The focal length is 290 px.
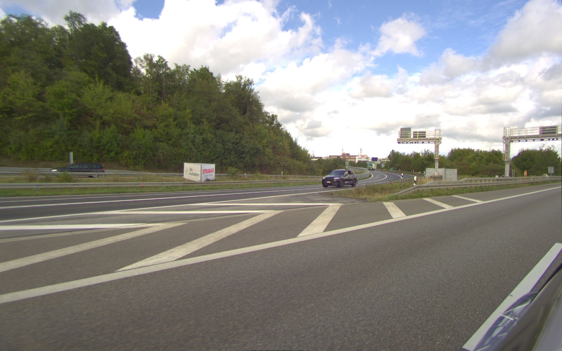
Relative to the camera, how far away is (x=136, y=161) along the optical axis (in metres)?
41.8

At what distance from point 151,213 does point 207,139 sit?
144ft

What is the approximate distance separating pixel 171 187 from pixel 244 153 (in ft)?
107

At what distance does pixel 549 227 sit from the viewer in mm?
8104

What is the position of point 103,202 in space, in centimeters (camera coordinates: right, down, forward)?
(-821, 137, 1374)

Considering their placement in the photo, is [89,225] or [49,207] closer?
[89,225]

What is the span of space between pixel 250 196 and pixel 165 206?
18.1 ft

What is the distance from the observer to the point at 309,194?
724 inches

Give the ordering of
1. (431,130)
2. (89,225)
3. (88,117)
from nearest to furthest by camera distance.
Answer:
(89,225)
(88,117)
(431,130)

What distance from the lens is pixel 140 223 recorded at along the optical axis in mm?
8463

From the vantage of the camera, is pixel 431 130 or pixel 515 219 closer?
pixel 515 219

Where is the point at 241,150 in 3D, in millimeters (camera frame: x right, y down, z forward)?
(-6997, -4009, 56580)

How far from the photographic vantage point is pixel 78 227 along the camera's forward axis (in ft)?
25.6

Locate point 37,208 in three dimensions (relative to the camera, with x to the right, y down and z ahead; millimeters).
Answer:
(-9116, 1335, 11060)

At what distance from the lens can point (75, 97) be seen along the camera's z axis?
3810 cm

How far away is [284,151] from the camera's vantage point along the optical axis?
243 feet

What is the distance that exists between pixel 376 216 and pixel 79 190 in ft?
74.5

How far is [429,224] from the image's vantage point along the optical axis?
27.6 ft

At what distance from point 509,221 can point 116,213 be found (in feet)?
41.8

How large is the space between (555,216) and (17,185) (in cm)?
2728

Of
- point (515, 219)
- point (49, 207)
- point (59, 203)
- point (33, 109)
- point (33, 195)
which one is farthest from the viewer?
point (33, 109)

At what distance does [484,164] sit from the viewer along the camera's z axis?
73.5m

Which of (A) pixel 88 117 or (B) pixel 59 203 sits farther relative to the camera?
(A) pixel 88 117
